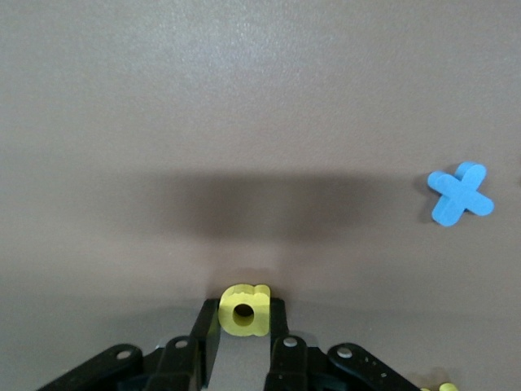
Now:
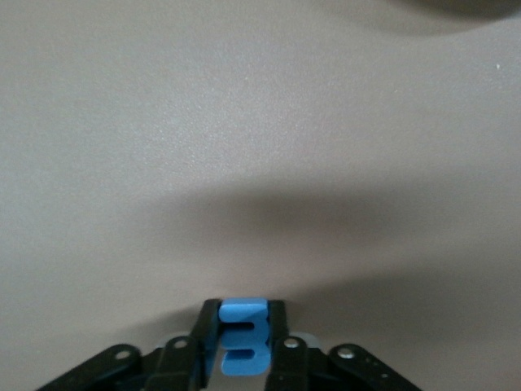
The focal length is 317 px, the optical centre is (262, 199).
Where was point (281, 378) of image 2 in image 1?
on the gripper
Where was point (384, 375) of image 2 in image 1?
on the gripper
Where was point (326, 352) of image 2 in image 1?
on the gripper
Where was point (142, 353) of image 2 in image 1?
on the gripper
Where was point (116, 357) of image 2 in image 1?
on the gripper
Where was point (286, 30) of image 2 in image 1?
out of view
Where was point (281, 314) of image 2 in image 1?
on the gripper
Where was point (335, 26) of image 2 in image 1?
out of view
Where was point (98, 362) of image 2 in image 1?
on the gripper
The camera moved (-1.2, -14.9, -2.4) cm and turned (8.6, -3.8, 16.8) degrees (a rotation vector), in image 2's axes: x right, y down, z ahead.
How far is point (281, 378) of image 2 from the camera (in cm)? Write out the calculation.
In image 1: it moves with the camera, so can't triangulate
Depth by eye ≈ 9.1 cm
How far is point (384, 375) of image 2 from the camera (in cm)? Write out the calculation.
In image 1: it moves with the camera, so can't triangulate
Depth by eye ≈ 9.7 cm
